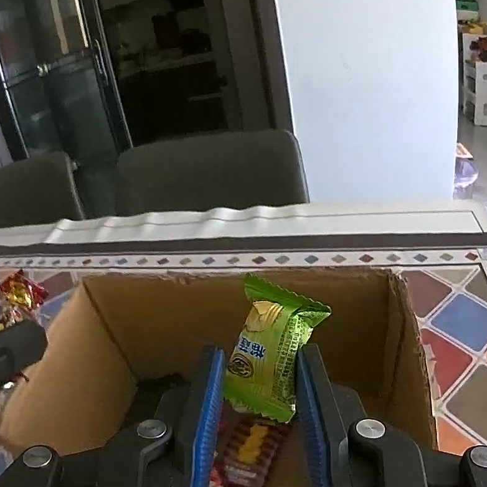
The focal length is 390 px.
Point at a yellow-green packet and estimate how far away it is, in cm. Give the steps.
Position in the image: (283, 319)
Edges: (246, 409), (288, 291)
Apparent size = √((288 − 246)² + (409 − 291)²) = 125 px
True size ≈ 4.1 cm
Distance = focal length × true size / apparent size = 390 × 4.1 / 125 = 12.8 cm
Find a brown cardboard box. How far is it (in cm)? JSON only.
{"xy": [123, 328], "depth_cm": 29.9}
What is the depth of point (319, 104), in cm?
123.6
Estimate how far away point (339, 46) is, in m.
1.108
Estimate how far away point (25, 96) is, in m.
1.513
